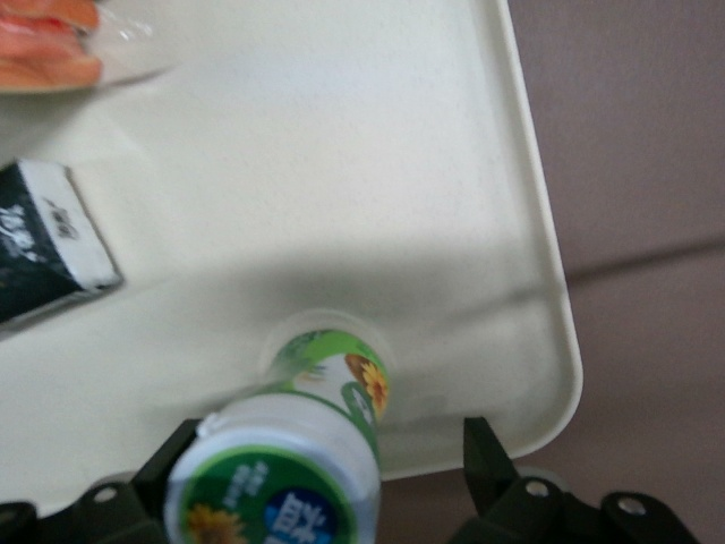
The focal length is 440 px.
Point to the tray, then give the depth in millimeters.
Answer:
[340, 170], 171 millimeters

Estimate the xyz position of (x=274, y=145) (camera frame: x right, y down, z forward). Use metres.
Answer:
(-0.037, -0.050, 0.172)

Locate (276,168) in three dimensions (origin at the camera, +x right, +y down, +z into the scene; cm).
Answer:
(-3.6, -4.2, 17.4)

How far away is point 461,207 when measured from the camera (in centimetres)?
16.9

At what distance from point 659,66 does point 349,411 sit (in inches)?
6.30

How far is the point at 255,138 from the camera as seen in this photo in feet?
0.567

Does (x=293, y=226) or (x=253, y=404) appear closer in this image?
(x=253, y=404)

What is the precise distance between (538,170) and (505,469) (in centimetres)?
10.7

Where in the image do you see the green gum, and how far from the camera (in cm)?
[283,465], 9.6 cm

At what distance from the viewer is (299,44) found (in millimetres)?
165

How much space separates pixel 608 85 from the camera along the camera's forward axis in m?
0.157

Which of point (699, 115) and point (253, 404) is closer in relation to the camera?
point (253, 404)

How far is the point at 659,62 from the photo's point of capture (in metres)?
0.154

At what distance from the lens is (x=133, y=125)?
177mm

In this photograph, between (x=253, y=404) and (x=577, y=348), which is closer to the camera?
(x=253, y=404)

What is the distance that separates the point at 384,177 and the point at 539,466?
0.452ft

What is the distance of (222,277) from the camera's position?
0.184m

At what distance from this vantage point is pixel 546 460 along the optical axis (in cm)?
18.4

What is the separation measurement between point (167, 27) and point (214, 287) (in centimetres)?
10.4
